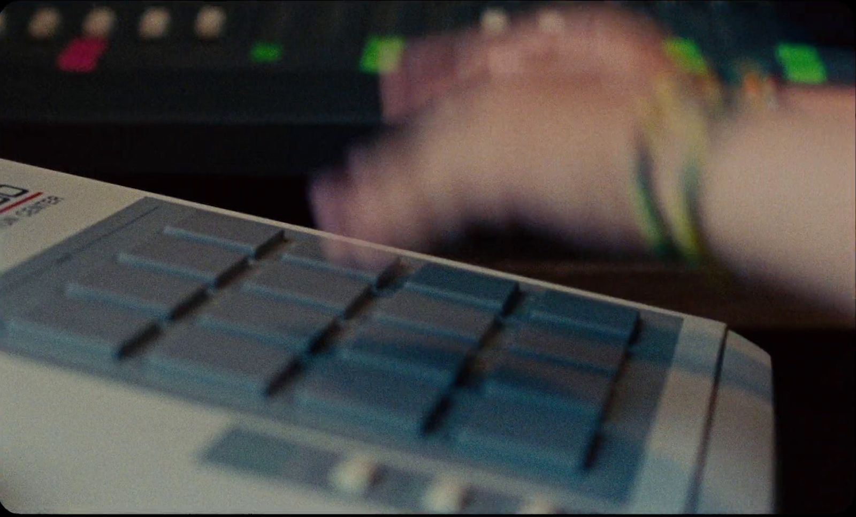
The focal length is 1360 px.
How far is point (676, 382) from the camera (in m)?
0.310
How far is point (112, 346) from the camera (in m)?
0.295
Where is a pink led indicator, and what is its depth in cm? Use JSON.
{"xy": [81, 55], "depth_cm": 39.3}
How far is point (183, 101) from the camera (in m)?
0.389
